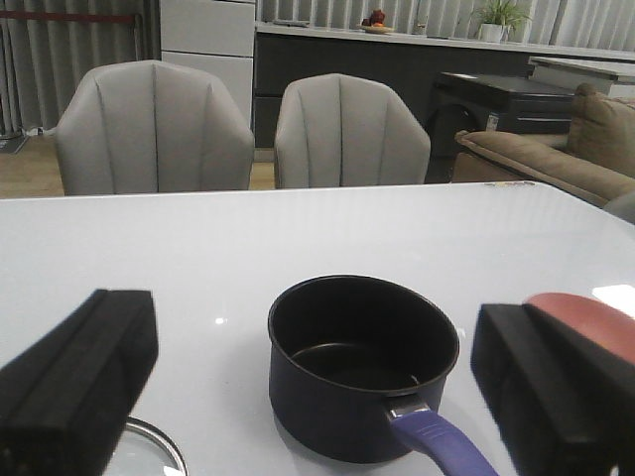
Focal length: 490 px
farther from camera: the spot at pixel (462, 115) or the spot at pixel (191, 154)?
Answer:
The spot at pixel (462, 115)
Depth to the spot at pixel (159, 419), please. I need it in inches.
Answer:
Around 17.0 inches
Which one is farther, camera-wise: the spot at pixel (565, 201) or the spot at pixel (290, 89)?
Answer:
The spot at pixel (290, 89)
